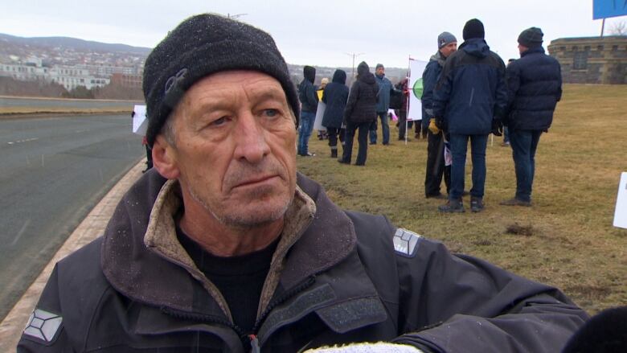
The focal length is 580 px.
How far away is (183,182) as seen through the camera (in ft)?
6.49

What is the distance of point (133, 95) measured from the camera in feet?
219

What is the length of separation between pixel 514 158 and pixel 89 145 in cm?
1416

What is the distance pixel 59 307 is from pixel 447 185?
671 cm

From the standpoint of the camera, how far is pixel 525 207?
278 inches

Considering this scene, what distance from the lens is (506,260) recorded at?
196 inches

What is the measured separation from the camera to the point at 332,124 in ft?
40.3

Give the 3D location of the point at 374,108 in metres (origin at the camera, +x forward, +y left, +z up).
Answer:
(10.88, -1.16, 1.29)

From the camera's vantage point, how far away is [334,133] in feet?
41.6

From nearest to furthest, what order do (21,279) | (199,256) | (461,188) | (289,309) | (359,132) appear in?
(289,309), (199,256), (21,279), (461,188), (359,132)

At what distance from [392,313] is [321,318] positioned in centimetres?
28

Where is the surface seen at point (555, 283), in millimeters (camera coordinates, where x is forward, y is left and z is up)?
(4418, -1852, -817)

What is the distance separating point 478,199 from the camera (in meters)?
6.86

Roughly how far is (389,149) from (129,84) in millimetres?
50533

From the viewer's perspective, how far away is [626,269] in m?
4.66

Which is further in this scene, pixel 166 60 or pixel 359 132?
pixel 359 132

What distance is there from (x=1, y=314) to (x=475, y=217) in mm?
4785

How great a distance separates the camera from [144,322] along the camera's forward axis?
162cm

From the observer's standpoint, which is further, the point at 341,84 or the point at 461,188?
the point at 341,84

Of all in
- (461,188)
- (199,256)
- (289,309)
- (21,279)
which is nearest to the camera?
(289,309)

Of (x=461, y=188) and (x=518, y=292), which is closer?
(x=518, y=292)

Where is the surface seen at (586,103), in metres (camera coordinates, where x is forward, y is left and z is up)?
(31.77, -14.99, 4.02)

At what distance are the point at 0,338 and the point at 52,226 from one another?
3760 millimetres
